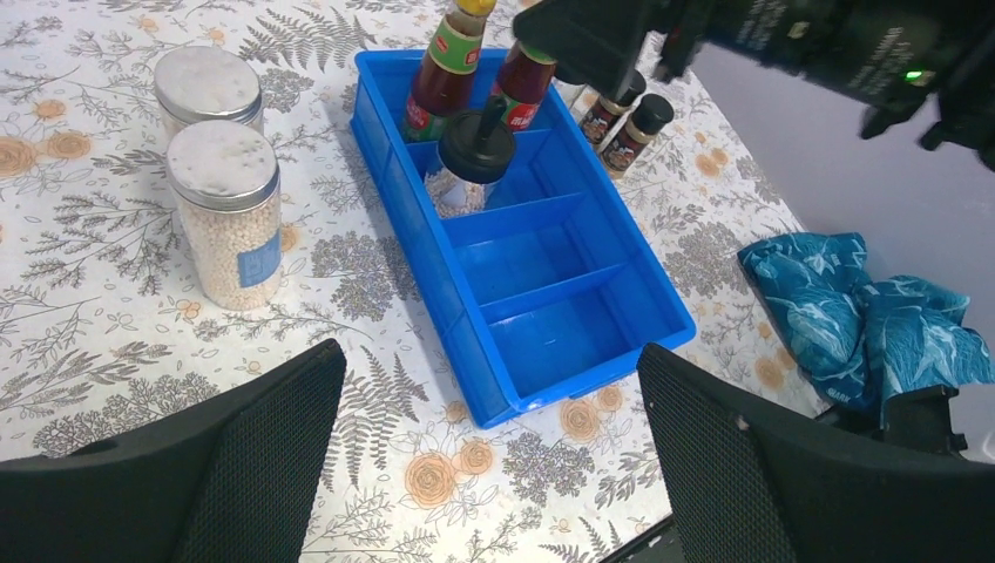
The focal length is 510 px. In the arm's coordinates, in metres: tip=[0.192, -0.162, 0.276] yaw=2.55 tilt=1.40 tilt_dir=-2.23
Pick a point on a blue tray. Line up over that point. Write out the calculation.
Blue tray: at (527, 351)
Spot straight below the gripper: (370, 480)
Gap right in the image ≈ 0.127 m
Gap up in the image ≈ 0.121 m
Image right, in the arm's axes = (cos(yaw), sin(yaw)) = (cos(2.55), sin(2.55)) = (-0.830, 0.558)
Image up, in the arm's axes = (-sin(yaw), cos(yaw)) = (-0.558, -0.830)
Move = gap right · image right + gap up · image up = 0.127 · (-0.830, 0.558) + 0.121 · (-0.558, -0.830) = (-0.173, -0.030) m
Goal = tip + move = (0.192, -0.162) + (-0.173, -0.030) = (0.019, -0.192) m
Length of the move = √((-0.173)² + (-0.030)²) = 0.176 m
Lined up to begin with (within 0.02 m)? 0.176 ≥ 0.02, so no
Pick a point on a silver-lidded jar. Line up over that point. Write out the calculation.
Silver-lidded jar: at (209, 88)
Spot straight below the gripper: (370, 480)
Gap right in the image ≈ -0.141 m
Gap up in the image ≈ 0.193 m
Image right, in the arm's axes = (cos(yaw), sin(yaw)) = (cos(2.55), sin(2.55)) = (-0.830, 0.558)
Image up, in the arm's axes = (-sin(yaw), cos(yaw)) = (-0.558, -0.830)
Move = gap right · image right + gap up · image up = -0.141 · (-0.830, 0.558) + 0.193 · (-0.558, -0.830) = (0.009, -0.239) m
Goal = tip + move = (0.192, -0.162) + (0.009, -0.239) = (0.201, -0.401) m
Length of the move = √(0.009² + (-0.239)²) = 0.239 m
Lined up to begin with (within 0.02 m)? 0.239 ≥ 0.02, so no
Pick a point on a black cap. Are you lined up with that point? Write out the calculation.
Black cap: at (478, 137)
Spot straight below the gripper: (370, 480)
Gap right in the image ≈ 0.037 m
Gap up in the image ≈ 0.246 m
Image right, in the arm's axes = (cos(yaw), sin(yaw)) = (cos(2.55), sin(2.55)) = (-0.830, 0.558)
Image up, in the arm's axes = (-sin(yaw), cos(yaw)) = (-0.558, -0.830)
Move = gap right · image right + gap up · image up = 0.037 · (-0.830, 0.558) + 0.246 · (-0.558, -0.830) = (-0.168, -0.184) m
Goal = tip + move = (0.192, -0.162) + (-0.168, -0.184) = (0.024, -0.346) m
Length of the move = √((-0.168)² + (-0.184)²) = 0.249 m
Lined up (within 0.02 m)? 0.249 ≥ 0.02, so no
